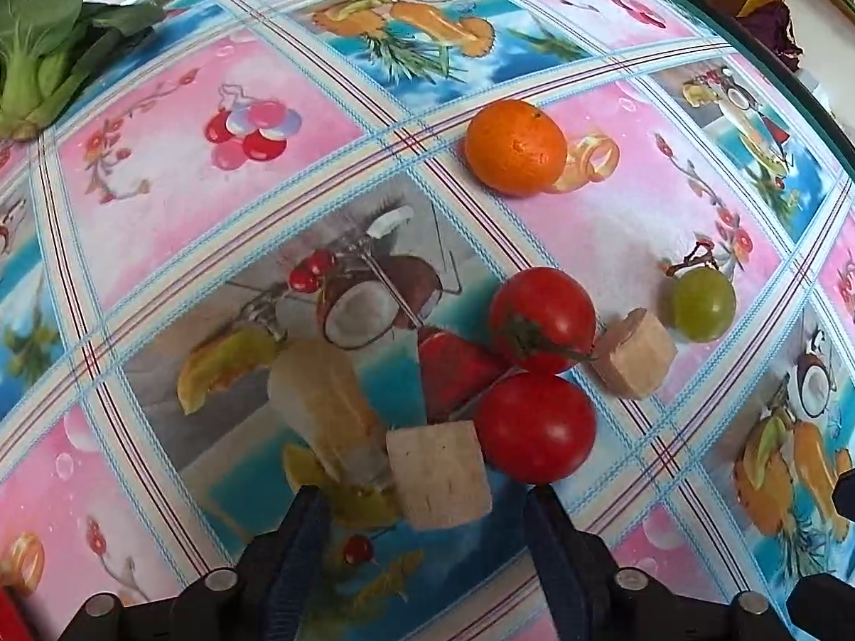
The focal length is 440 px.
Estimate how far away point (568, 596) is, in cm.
8.0
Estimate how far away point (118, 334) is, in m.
0.129
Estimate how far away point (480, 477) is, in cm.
11.0
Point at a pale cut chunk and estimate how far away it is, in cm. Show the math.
Pixel: (438, 475)
Edge pixels: (428, 425), (452, 527)
Size in the image = sqrt((452 - 428)^2 + (527 - 425)^2) = 105 px
Real size ≈ 2.7 cm
Distance = focal length * real size / size in the image = 440 * 2.7 / 105 = 11.3 cm
